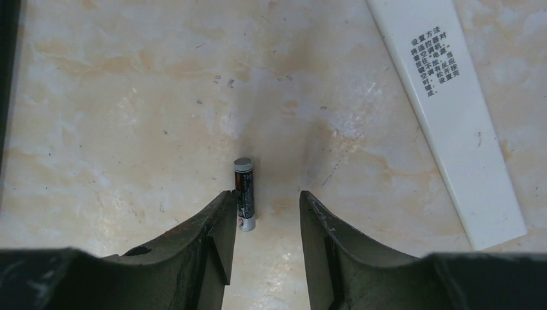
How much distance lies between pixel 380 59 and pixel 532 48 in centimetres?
6.5

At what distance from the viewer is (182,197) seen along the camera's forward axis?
16.4 centimetres

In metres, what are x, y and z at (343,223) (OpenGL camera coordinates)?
(0.024, -0.023, -0.098)

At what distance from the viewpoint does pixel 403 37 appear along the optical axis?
0.400 ft

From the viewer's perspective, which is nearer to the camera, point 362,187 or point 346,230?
point 346,230

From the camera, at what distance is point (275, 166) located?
0.498 feet

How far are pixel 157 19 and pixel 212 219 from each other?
9.5 cm

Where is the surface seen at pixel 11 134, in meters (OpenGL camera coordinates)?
(-0.147, 0.013, -0.154)

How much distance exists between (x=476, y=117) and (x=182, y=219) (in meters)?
0.168

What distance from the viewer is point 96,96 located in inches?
5.62

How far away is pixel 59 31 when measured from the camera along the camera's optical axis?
0.131m

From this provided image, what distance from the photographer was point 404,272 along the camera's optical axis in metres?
0.038

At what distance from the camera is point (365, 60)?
0.127 m

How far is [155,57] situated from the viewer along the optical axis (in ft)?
0.437

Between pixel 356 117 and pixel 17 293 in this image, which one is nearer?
pixel 17 293

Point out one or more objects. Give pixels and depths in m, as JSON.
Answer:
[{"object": "table", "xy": [129, 97], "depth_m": 0.142}, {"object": "battery", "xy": [244, 194], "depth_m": 0.150}]

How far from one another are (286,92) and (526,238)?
0.163 meters

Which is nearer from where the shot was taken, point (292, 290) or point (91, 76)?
point (91, 76)
